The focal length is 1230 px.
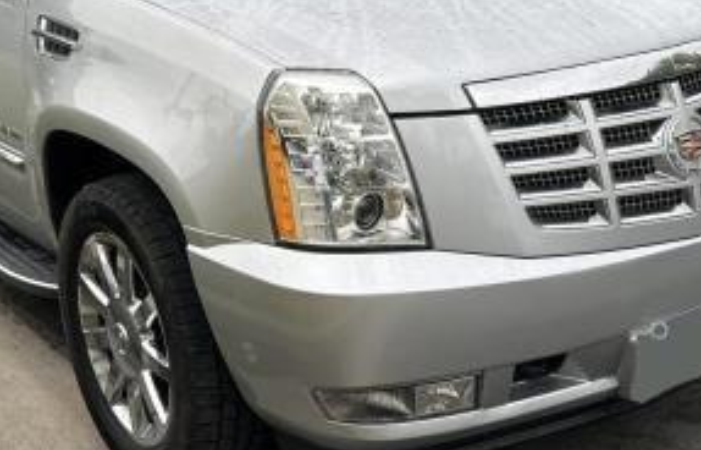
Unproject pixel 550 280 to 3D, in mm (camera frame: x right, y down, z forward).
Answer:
(430, 117, 2658)

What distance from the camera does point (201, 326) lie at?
117 inches

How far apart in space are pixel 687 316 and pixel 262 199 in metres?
1.05

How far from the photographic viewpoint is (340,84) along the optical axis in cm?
264

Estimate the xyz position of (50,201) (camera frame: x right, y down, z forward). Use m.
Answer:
(-0.89, -0.07, 3.66)

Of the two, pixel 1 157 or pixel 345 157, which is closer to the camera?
pixel 345 157

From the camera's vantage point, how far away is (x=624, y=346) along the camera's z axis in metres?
2.83

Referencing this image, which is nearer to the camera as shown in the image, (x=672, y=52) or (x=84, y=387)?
(x=672, y=52)

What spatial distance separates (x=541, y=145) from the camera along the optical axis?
2.70 m

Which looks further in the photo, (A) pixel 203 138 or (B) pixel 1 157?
(B) pixel 1 157

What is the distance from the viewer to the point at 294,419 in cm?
284

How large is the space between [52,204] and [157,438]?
2.72 feet

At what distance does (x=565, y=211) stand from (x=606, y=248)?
127 mm

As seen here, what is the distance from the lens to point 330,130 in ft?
8.58

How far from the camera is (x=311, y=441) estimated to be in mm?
2878

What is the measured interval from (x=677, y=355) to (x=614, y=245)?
374 millimetres

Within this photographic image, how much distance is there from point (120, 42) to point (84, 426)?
1.34 meters

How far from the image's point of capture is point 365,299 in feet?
8.40

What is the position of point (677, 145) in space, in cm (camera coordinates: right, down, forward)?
(75, -18, 282)

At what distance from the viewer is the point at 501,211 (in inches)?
104

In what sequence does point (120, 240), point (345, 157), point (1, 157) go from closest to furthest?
1. point (345, 157)
2. point (120, 240)
3. point (1, 157)

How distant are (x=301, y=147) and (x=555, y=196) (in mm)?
567

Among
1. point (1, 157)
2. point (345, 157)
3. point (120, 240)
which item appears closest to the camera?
point (345, 157)
